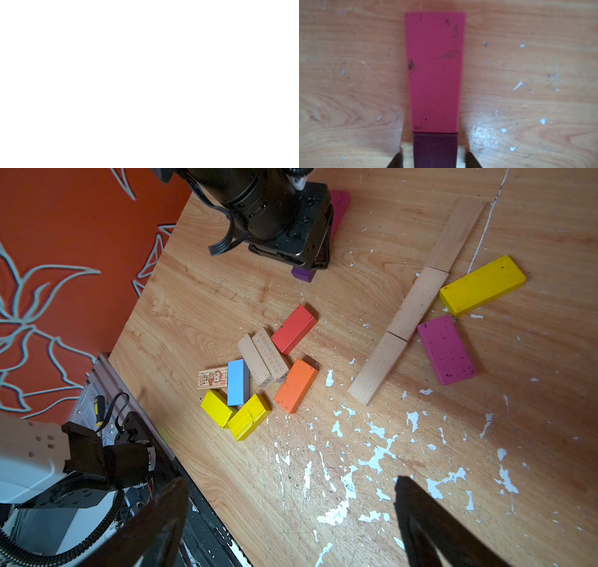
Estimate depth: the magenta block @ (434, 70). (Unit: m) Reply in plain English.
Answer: The magenta block @ (434, 70) sits 0.063 metres from the camera.
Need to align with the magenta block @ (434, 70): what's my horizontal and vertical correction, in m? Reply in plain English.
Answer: In the plane at right angles to the fingers, the tool must move to align with the magenta block @ (434, 70) by 0.000 metres to the right and 0.068 metres up.
